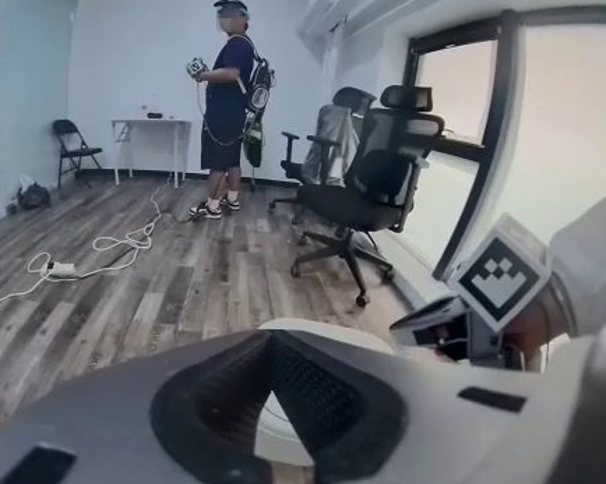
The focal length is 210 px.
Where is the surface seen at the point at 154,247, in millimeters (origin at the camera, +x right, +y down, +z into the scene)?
(-911, 49, 1104)

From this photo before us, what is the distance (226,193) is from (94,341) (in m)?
1.609

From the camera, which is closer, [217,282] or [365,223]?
[365,223]

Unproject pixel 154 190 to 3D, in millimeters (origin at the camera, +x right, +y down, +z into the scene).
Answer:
(-1596, -548, 1880)

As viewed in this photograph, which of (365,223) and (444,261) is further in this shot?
(444,261)

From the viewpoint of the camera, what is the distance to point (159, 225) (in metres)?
1.331

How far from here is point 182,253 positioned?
1.142m

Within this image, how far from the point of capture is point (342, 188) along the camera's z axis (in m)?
1.358

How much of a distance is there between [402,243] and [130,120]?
281.0 cm

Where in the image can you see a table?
[150,123]

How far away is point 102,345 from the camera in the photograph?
21.06 inches

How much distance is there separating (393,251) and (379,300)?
540 millimetres

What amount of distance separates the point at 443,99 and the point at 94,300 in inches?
96.96

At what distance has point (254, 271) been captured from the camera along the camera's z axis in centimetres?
116.8

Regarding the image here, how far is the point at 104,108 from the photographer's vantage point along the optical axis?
1.550m

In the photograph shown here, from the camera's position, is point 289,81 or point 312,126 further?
point 312,126

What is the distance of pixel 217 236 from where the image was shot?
4.585ft

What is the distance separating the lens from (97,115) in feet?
5.089

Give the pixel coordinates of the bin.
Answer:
(338, 331)
